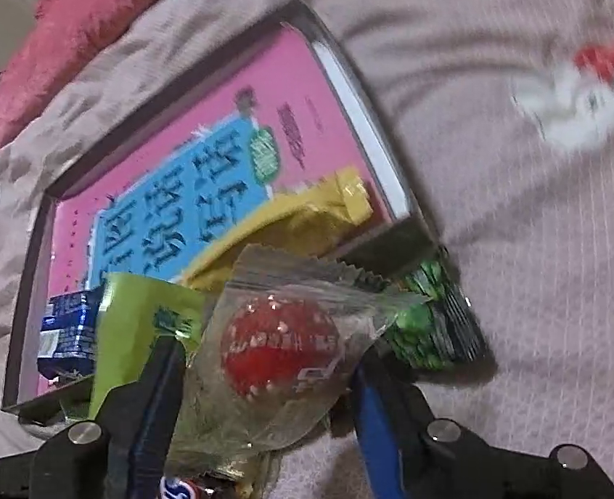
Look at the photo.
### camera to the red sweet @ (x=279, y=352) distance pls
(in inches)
It's roughly 3.9 inches from the lens.

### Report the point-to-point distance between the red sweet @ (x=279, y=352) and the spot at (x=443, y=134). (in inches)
~6.0 inches

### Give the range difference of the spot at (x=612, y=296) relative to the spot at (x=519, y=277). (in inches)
Around -0.9 inches, I think.

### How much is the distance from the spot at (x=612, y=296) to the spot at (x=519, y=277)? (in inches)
I get 1.5 inches.

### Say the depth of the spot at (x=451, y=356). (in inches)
It's 5.5 inches away.

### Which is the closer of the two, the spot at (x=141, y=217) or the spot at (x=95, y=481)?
Pretty sure it's the spot at (x=95, y=481).

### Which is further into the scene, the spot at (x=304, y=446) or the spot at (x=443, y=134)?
The spot at (x=443, y=134) is further.

